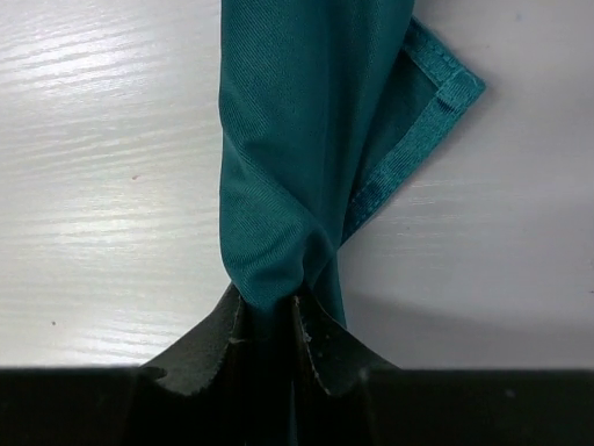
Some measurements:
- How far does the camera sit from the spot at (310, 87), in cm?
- 11.4 centimetres
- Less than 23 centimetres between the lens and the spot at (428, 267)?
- Yes
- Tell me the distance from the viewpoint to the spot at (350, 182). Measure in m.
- 0.130 metres
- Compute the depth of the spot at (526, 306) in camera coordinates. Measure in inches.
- 5.1 inches
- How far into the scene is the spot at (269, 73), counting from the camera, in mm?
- 113 millimetres
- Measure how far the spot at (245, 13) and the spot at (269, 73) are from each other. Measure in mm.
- 17 millimetres
